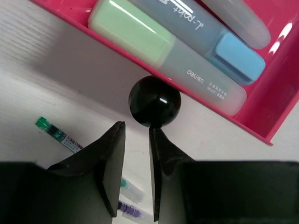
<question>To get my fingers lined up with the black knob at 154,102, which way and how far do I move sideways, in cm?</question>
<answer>right 1.1 cm</answer>
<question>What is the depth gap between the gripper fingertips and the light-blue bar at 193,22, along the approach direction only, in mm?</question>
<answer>37 mm</answer>
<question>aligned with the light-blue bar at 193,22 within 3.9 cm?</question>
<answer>no</answer>
